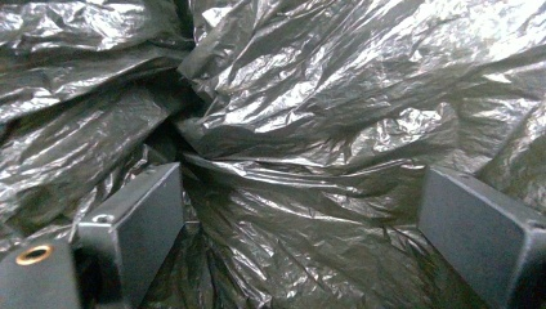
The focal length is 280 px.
Operator: does the camera sit more than 4 inches from point (x=92, y=227)
a) No b) Yes
Robot: a
